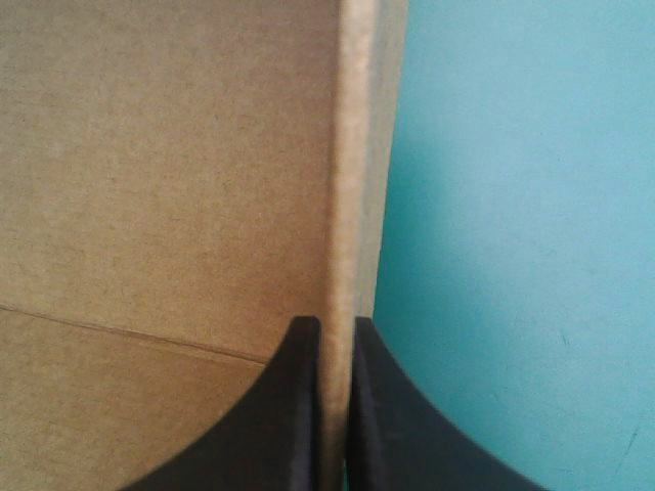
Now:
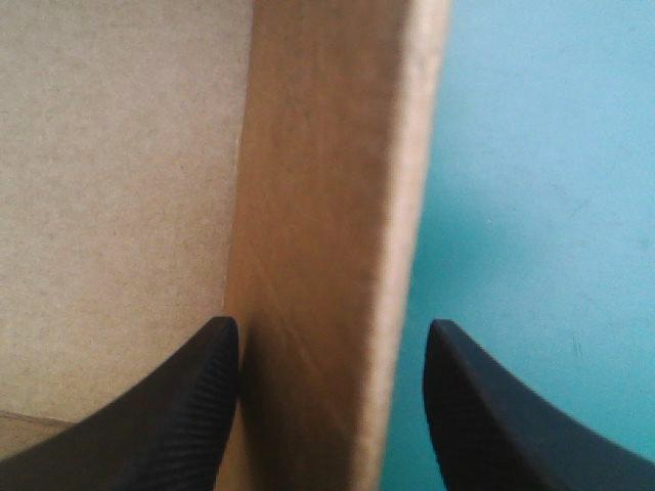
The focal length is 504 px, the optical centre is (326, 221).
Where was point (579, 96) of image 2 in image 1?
[539, 193]
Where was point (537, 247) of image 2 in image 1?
[531, 275]
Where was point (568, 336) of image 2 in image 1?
[559, 329]
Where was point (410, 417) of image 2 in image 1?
[468, 390]
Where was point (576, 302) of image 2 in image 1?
[560, 307]
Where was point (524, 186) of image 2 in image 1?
[518, 241]
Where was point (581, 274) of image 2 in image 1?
[560, 290]
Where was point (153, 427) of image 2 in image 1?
on the gripper
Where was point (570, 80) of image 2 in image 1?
[533, 185]
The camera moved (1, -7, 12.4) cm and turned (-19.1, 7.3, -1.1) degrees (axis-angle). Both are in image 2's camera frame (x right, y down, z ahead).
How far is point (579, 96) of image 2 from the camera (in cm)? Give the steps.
In image 1: (539, 193)
Lens distortion: small
Corrected for the turn = (539, 193) rotated by (19.1, -7.3, 1.1) degrees = (481, 24)
Parallax in x = 481 − 579 = -98 px
Pixels from centre = 481 − 326 = 155 px
Depth = (focal length × move right − pixels from centre × move ahead) / parallax = (504 × 1 − 155 × 12.4) / (-98) = (504 − 1922) / (-98) = -1418 / (-98) = 14.5 cm
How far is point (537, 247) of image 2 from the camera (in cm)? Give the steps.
In image 1: (531, 275)
Lens distortion: small
Corrected for the turn = (531, 275) rotated by (19.1, -7.3, 1.1) degrees = (463, 109)
Parallax in y = 109 − 247 = -138 px
Pixels from centre = 109 − 221 = -112 px
Depth = (focal length × move down − pixels from centre × move ahead) / parallax = (504 × (-7) − (-112) × 12.4) / (-138) = (-3528 − (-1388.8)) / (-138) = -2139.2 / (-138) = 15.5 cm
